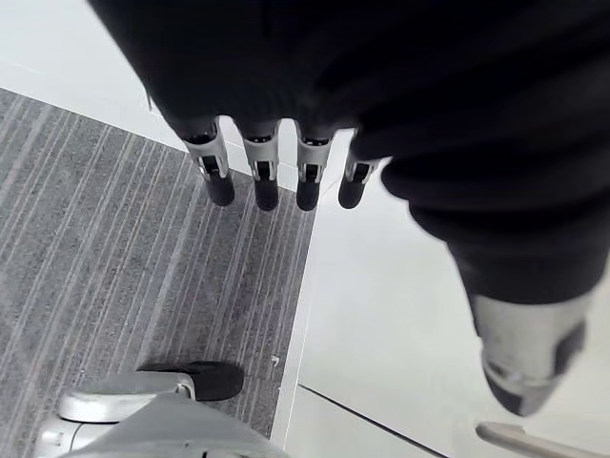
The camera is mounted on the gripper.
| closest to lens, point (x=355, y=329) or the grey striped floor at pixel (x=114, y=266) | point (x=355, y=329) |
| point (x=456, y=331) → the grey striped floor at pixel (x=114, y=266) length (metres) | 0.592 |
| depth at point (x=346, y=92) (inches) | 2.4 |
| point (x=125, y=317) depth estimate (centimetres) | 54.7 |
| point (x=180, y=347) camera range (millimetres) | 566 |
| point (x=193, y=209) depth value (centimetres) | 64.2 |
